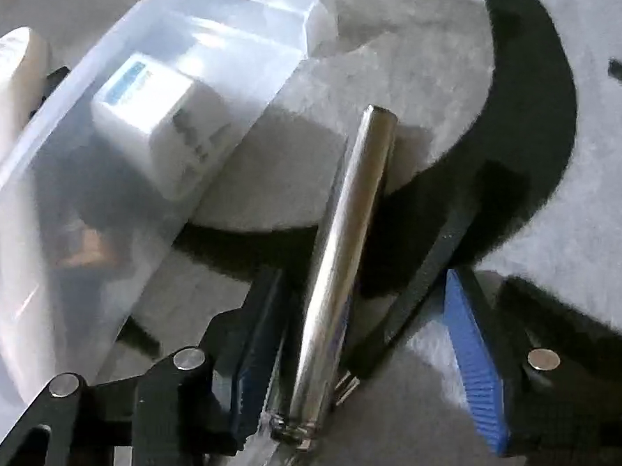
The estimated depth of the silver cylinder from the camera is 4.1 inches.
The silver cylinder measures 0.5 inches across.
